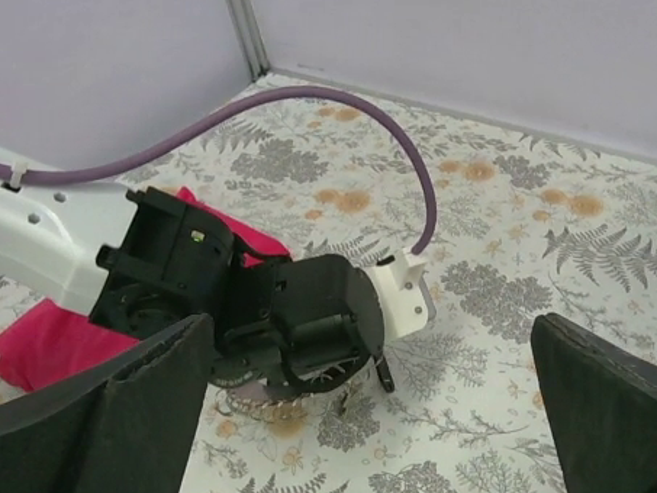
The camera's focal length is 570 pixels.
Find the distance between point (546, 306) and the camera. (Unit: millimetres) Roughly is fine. ~569 mm
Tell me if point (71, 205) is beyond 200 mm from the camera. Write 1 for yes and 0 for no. 1
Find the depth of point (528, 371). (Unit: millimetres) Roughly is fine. ~519 mm
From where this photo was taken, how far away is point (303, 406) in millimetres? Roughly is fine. ~541 mm
